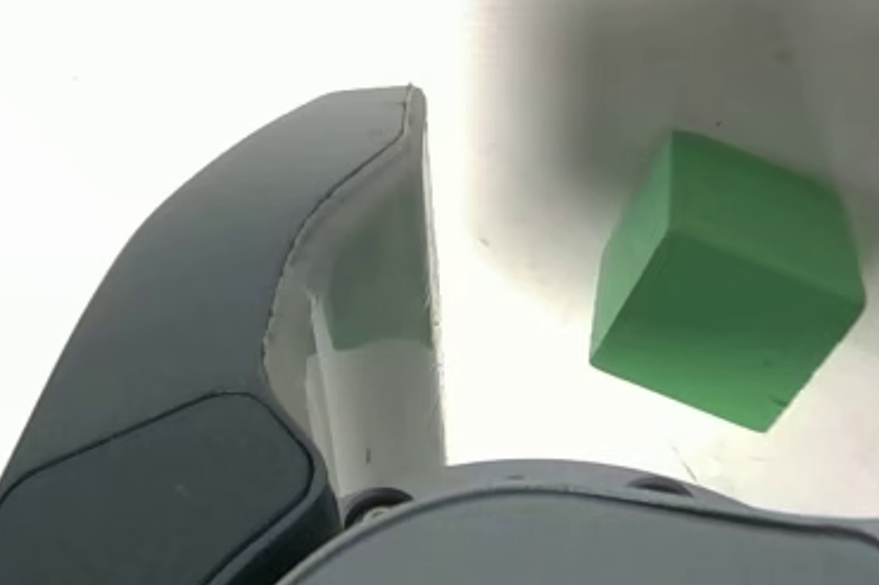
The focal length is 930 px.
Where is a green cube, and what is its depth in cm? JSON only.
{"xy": [730, 288], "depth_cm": 17.5}
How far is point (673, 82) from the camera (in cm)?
19.8
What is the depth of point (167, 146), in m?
0.24
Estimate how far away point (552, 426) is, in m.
0.26
